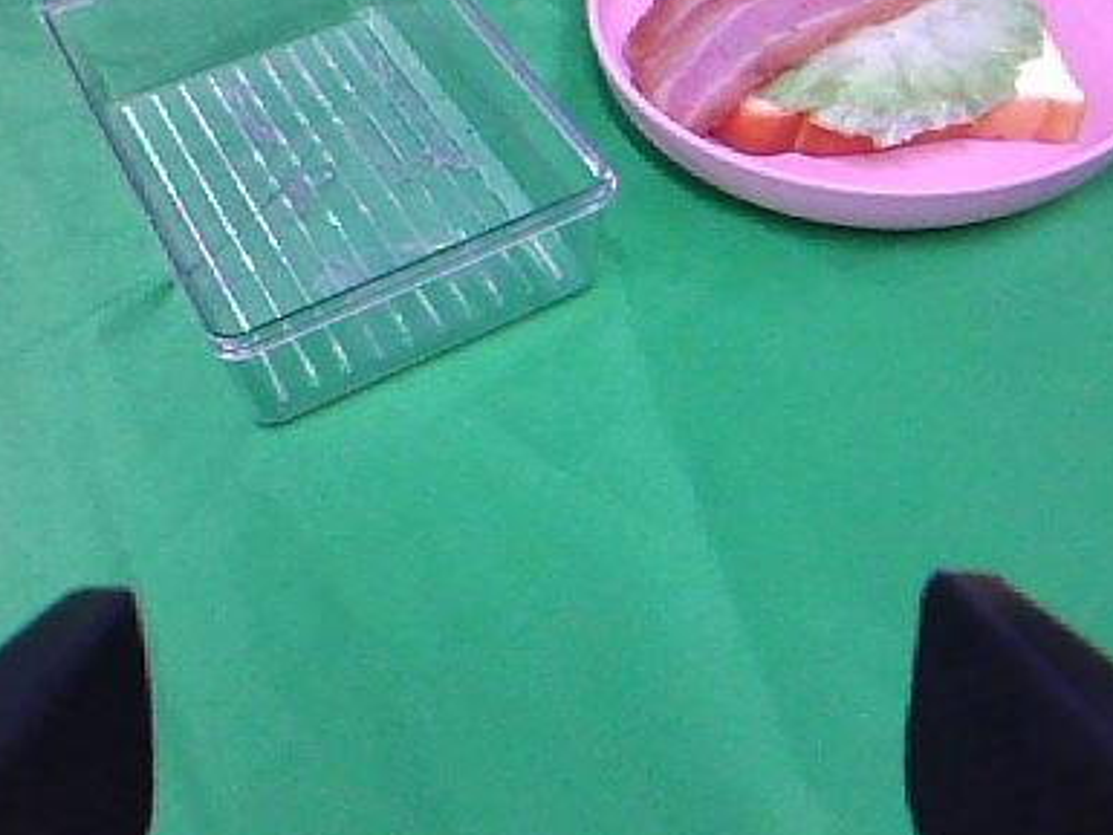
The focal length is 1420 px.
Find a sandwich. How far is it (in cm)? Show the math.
Pixel: (871, 30)
Edges: (627, 45), (1045, 17)
Apparent span = √((1045 − 627)² + (45 − 17)²) = 419 px
True span ≈ 14.8 cm
Distance = focal length × true span / apparent span = 1420 × 14.8 / 419 = 50.2 cm
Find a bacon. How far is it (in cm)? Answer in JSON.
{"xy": [744, 21], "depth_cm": 50.5}
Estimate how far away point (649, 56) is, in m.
0.512
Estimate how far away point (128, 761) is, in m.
0.113
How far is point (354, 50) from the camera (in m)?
0.556
